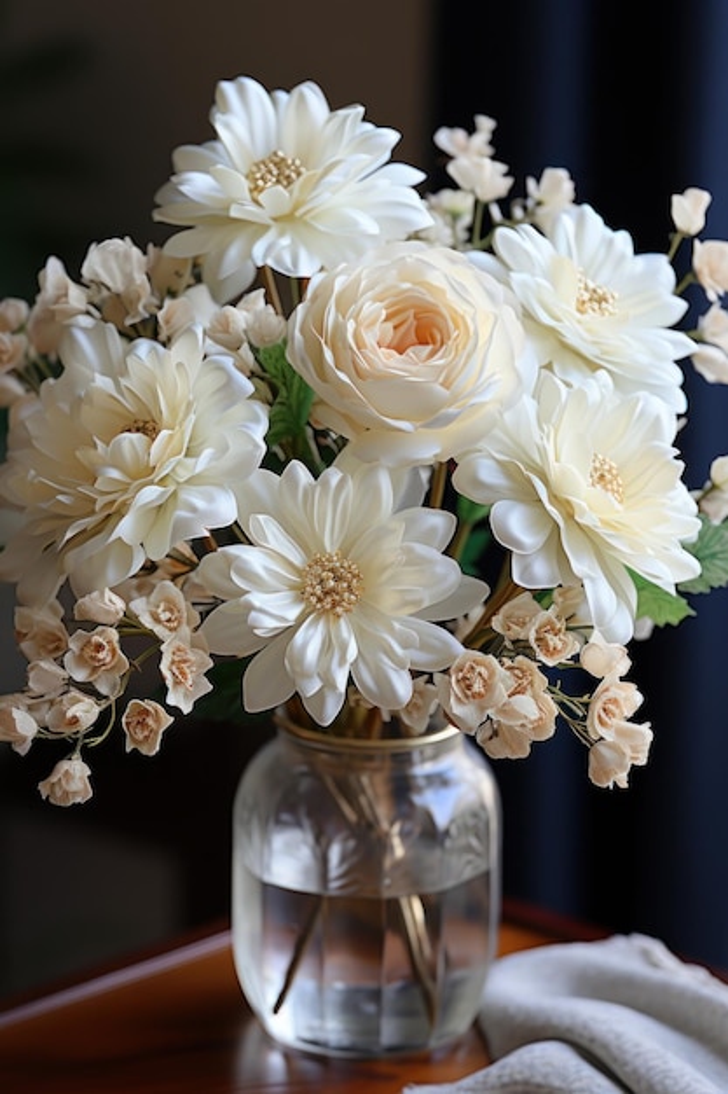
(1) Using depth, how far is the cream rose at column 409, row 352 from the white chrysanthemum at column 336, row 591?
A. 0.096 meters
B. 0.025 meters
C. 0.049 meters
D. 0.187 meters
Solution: A.
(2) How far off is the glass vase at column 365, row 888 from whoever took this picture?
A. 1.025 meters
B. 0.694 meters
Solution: A.
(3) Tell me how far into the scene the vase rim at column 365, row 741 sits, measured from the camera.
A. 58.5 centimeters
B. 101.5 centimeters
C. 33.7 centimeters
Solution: B.
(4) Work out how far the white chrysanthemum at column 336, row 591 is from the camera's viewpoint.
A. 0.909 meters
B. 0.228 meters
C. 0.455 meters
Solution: A.
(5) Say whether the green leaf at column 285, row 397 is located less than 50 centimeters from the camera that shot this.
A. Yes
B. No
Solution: B.
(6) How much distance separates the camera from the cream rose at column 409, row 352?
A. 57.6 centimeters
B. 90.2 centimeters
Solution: B.
